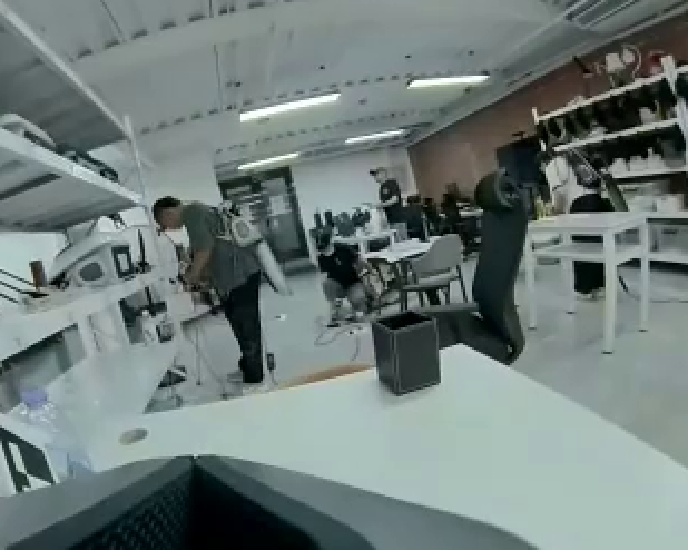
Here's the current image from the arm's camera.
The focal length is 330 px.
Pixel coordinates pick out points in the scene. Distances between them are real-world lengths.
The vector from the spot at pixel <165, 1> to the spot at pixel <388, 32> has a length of seven feet.
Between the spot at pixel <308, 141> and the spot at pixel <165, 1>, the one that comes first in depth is the spot at pixel <165, 1>.
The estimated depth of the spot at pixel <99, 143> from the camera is four feet.
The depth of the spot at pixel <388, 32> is ten feet.
